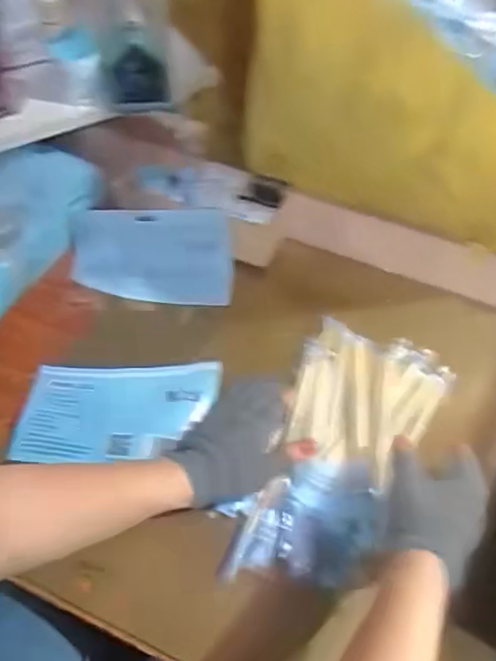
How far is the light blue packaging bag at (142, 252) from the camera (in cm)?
70.7
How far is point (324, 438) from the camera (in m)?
0.541
